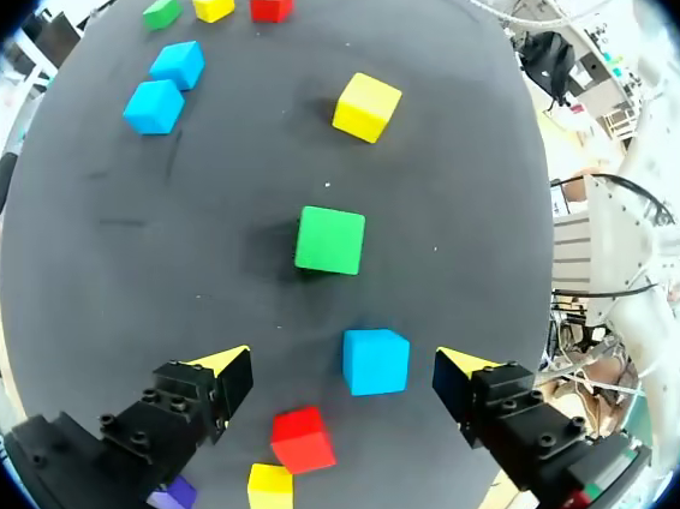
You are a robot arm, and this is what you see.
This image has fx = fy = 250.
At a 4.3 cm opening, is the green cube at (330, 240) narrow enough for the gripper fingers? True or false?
true
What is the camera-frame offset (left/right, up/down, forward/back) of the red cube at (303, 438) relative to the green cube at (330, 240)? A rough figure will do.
2 cm left, then 11 cm down, then 1 cm back
